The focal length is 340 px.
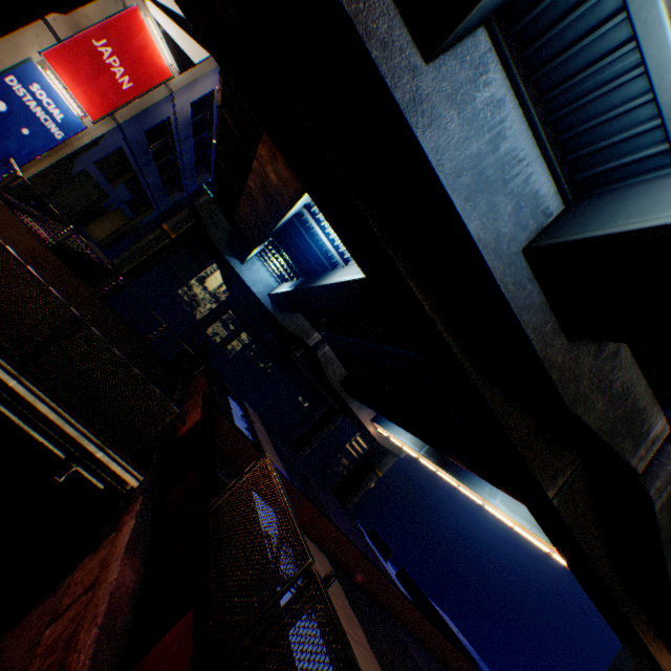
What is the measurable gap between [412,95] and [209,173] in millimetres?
31531

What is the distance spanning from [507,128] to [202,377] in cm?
1294

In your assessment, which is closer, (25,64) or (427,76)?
(427,76)

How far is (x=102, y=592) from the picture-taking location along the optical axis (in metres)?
3.96

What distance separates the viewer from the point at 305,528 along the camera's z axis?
13.0 meters

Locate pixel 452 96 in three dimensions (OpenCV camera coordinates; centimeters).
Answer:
(178, -362, 510)

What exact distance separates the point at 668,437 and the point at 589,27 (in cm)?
1019

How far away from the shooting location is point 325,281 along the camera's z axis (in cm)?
1609

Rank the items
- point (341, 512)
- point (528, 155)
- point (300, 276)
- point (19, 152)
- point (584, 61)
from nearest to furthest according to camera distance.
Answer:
point (584, 61)
point (528, 155)
point (19, 152)
point (300, 276)
point (341, 512)

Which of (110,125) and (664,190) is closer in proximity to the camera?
(664,190)

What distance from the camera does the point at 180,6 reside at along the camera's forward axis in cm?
613

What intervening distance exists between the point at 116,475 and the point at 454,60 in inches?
365

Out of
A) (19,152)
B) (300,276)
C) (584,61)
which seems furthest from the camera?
(300,276)

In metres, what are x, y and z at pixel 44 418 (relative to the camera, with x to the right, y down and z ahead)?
(-5.23, 1.50, 6.04)

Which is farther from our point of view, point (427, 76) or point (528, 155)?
point (528, 155)

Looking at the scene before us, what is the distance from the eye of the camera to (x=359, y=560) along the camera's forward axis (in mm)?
14039

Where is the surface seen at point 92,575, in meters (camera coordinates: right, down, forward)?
(-3.55, 3.50, 4.90)

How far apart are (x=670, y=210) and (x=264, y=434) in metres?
23.5

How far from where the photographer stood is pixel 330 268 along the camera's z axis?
683 inches

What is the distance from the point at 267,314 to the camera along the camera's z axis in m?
31.7

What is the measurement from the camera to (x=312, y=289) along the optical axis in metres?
17.9

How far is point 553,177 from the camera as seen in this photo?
593 cm

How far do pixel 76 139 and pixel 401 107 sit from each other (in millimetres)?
17170
